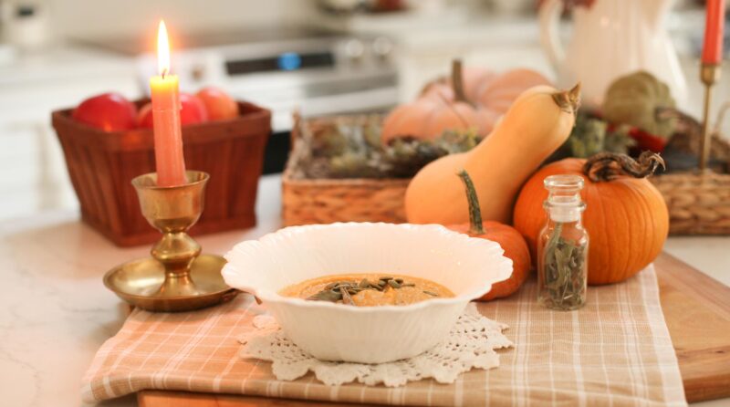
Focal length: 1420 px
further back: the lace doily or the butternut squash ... The butternut squash.
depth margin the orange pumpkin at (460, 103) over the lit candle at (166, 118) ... 0.285 m.
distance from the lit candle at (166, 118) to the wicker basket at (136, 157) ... 0.179 m.
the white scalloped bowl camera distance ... 1.030 m.
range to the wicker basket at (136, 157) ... 1.212 m.
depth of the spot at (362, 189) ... 1.206 m.
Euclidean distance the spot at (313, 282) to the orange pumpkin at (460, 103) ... 0.378 m.
